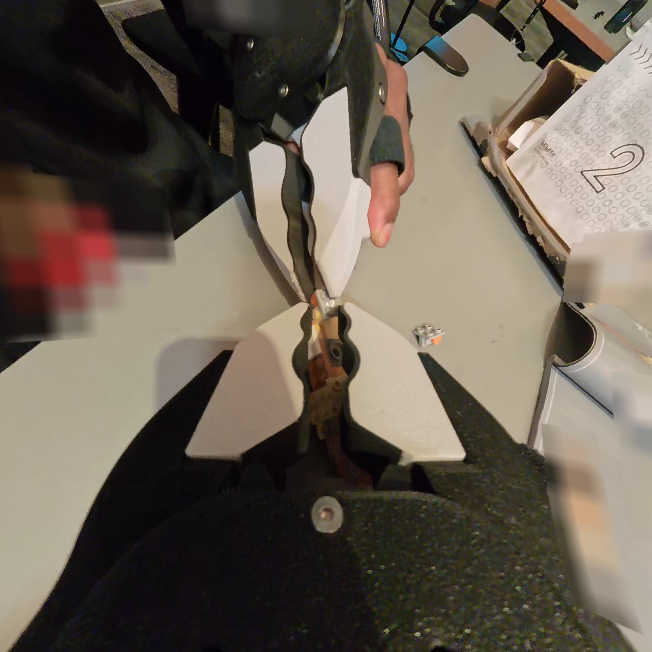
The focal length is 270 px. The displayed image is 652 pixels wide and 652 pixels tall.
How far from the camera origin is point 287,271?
146mm

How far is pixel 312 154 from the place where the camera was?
133 mm

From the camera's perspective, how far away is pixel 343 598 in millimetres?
41

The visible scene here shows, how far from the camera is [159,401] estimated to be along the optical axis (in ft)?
0.437

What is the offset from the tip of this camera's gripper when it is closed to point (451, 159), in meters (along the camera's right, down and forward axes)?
(0.140, -0.176, 0.160)

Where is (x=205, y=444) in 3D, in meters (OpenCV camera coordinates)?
(-0.029, 0.028, 0.065)

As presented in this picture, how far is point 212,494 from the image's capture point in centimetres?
5.6

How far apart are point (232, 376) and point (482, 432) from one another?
7.1 centimetres

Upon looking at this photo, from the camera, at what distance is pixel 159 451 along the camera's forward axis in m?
0.063

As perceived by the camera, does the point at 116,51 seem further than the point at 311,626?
Yes

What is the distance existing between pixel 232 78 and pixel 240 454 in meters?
0.323

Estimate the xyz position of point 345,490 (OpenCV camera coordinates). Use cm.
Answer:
(1.0, 8.7, 14.5)

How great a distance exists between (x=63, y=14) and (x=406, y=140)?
0.606 ft

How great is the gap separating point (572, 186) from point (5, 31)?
43.0cm

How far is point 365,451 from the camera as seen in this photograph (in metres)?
0.071

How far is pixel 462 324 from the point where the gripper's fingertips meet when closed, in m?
0.132

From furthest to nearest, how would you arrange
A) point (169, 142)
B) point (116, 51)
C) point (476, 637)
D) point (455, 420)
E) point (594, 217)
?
point (594, 217)
point (169, 142)
point (116, 51)
point (455, 420)
point (476, 637)

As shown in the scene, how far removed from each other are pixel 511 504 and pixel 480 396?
16.2 cm

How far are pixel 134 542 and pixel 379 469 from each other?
0.173ft

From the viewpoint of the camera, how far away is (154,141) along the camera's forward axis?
0.199 m

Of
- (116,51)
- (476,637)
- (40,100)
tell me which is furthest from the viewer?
(116,51)

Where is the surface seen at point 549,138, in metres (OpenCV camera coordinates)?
(0.241, -0.203, 0.295)

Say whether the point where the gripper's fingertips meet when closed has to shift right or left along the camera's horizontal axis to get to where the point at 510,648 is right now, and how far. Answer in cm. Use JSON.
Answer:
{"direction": "right", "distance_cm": 2.5}

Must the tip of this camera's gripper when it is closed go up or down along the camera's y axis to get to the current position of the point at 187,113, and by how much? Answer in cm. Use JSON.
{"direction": "up", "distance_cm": 28.5}

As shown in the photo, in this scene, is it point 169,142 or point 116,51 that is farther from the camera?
point 169,142

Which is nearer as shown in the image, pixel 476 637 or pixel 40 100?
pixel 476 637

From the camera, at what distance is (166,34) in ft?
1.034
